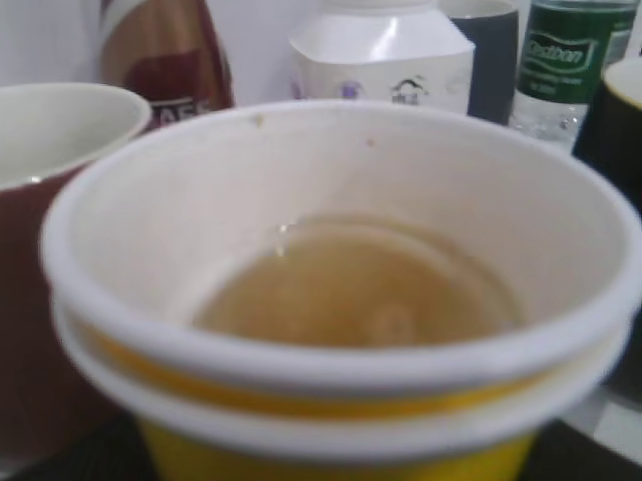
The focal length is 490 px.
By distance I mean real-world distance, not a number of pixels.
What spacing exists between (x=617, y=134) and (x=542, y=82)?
0.194 m

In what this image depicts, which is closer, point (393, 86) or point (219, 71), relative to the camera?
point (393, 86)

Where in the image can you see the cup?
(341, 401)

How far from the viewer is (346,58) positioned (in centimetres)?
14.9

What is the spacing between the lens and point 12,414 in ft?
0.408

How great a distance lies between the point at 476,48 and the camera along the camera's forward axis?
0.252 meters

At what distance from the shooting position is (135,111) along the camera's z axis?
0.465 feet

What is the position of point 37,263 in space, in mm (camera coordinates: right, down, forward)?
(-61, 8, 107)

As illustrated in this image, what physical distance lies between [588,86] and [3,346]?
1.051 feet

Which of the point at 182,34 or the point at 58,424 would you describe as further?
the point at 182,34

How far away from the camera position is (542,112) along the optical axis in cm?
32.1

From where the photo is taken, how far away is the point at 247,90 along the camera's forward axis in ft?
1.058

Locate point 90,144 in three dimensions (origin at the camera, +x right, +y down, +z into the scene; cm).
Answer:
(-7.4, -2.5, 15.9)

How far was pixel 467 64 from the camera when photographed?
160mm

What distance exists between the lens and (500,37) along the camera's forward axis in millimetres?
257

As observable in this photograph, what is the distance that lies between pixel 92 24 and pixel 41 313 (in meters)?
0.205

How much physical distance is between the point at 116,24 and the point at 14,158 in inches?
2.84

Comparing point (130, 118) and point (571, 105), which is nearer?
point (130, 118)
